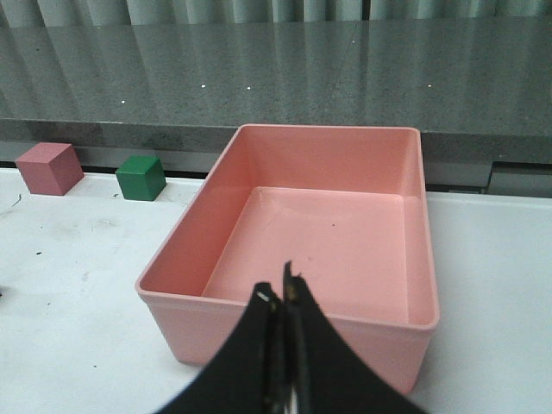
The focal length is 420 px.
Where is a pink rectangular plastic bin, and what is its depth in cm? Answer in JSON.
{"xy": [329, 198], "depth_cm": 59.9}
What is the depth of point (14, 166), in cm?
76.5
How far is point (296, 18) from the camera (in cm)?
114.9
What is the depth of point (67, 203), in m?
0.65
